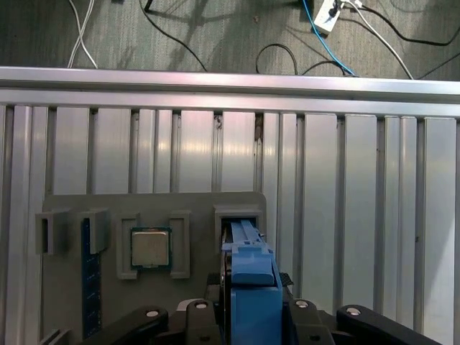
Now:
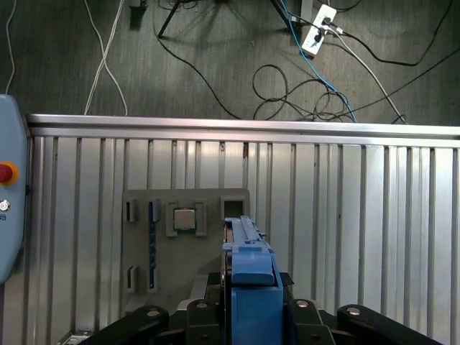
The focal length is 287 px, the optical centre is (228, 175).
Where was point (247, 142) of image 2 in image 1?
[262, 113]
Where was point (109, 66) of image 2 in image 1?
[87, 45]
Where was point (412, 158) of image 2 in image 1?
out of view
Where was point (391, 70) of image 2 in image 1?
[418, 50]
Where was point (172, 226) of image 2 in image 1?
[127, 260]
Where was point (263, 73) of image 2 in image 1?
[268, 54]
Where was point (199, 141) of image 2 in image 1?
[178, 111]
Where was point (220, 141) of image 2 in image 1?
[214, 112]
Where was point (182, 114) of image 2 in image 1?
hidden
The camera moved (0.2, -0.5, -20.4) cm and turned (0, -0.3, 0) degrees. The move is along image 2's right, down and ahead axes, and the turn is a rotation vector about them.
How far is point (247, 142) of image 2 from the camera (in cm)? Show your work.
Same point in image 1: (262, 113)
Lens distortion: small
Corrected for the turn = (262, 113) rotated by (0, 0.3, 0) degrees = (264, 113)
Disparity in y = 113 - 142 = -29 px
Pixels from centre = 113 - 175 = -62 px
Depth = (focal length * move down - pixels from centre * move ahead) / disparity = (287 * (-0.5) - (-62) * (-20.4)) / (-29) = (-143.5 - 1264.8) / (-29) = -1408.3 / (-29) = 48.6 cm
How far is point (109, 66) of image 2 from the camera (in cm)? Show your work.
Same point in image 1: (87, 45)
Lens distortion: small
Corrected for the turn = (87, 45) rotated by (0, 0.3, 0) degrees = (89, 45)
Disparity in y = 45 - 66 = -21 px
Pixels from centre = 45 - 175 = -130 px
Depth = (focal length * move down - pixels from centre * move ahead) / disparity = (287 * (-0.5) - (-130) * (-20.4)) / (-21) = (-143.5 - 2652) / (-21) = -2795.5 / (-21) = 133.1 cm
